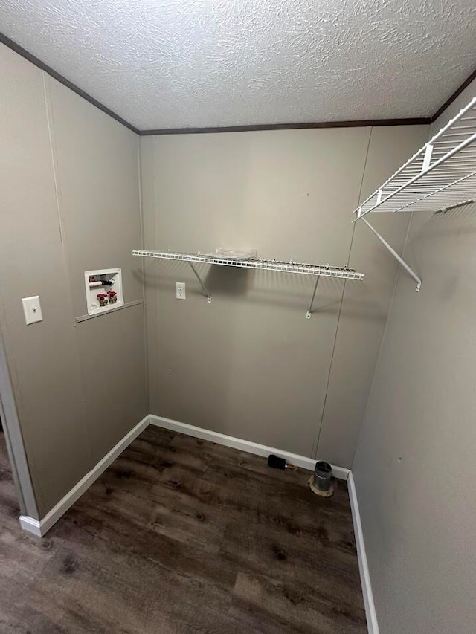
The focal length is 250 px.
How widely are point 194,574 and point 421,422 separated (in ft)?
4.57

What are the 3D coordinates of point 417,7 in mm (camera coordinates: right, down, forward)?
(528, -912, 736)

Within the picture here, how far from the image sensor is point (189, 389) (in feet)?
7.14

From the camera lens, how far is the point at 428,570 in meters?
0.83

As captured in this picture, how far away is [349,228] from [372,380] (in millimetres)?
1018

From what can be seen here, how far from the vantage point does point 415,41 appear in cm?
86

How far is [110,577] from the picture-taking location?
129cm

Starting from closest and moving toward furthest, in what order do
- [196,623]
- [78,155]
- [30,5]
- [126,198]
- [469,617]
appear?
[469,617] < [30,5] < [196,623] < [78,155] < [126,198]

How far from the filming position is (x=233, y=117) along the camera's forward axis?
1.45m

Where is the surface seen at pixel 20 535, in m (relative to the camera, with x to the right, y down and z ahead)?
(-1.25, 1.26, 1.44)

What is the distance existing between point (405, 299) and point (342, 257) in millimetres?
437

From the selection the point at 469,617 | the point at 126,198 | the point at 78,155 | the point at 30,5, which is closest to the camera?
the point at 469,617

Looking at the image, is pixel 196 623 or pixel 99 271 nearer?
pixel 196 623

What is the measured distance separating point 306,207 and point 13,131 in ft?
4.84

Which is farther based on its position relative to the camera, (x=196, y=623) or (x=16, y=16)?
(x=196, y=623)

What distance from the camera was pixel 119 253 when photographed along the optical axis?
174 centimetres

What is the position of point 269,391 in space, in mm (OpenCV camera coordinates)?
(246, 579, 1946)

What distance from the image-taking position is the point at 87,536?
1.46 m

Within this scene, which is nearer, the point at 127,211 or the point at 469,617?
the point at 469,617

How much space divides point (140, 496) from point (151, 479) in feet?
0.45

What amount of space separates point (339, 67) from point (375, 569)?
7.41ft

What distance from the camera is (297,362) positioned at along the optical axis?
1.83 metres

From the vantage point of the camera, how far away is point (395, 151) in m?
1.38
